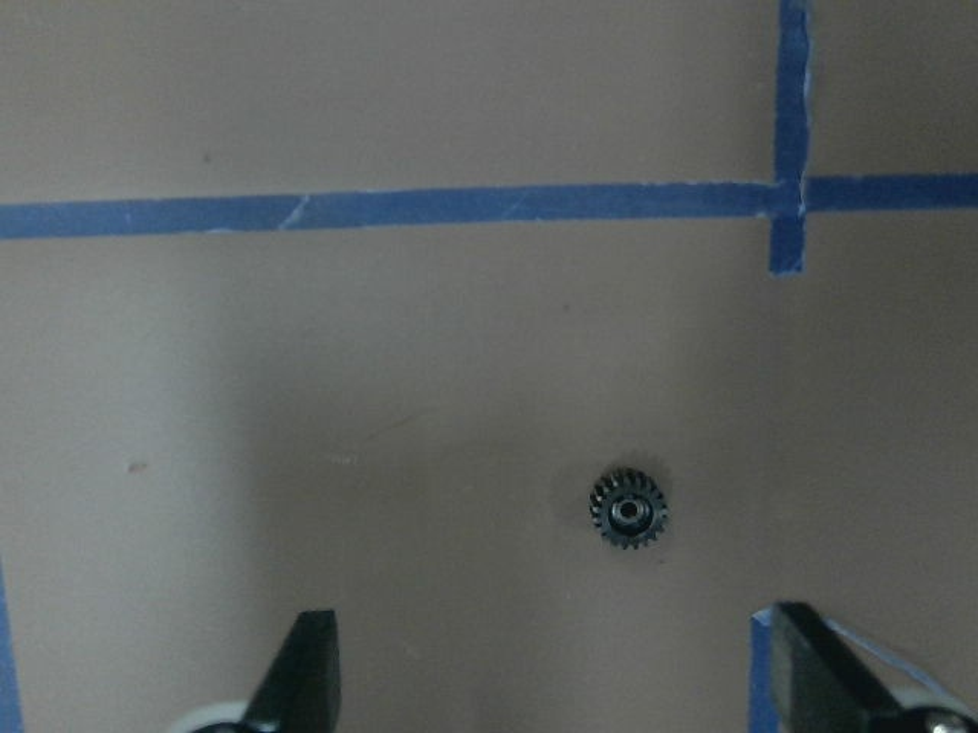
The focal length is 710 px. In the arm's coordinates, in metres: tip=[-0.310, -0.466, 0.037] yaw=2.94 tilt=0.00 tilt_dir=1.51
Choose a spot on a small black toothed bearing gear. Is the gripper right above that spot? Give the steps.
Small black toothed bearing gear: pixel (630, 512)
Spot straight below the gripper: (535, 537)
Gap right in the image ≈ 0.028 m
Gap up in the image ≈ 0.009 m
Image right, in the arm's axes = (cos(yaw), sin(yaw)) = (cos(2.94), sin(2.94)) = (-0.980, 0.200)
Image up, in the arm's axes = (-sin(yaw), cos(yaw)) = (-0.200, -0.980)
Move = gap right × image right + gap up × image up = 0.028 × (-0.980, 0.200) + 0.009 × (-0.200, -0.980) = (-0.029, -0.003) m
Target = tip + move = (-0.310, -0.466) + (-0.029, -0.003) = (-0.339, -0.469) m
Distance to move = √((-0.029)² + (-0.003)²) = 0.029 m
Lined up (within 0.02 m)? 0.029 ≥ 0.02, so no
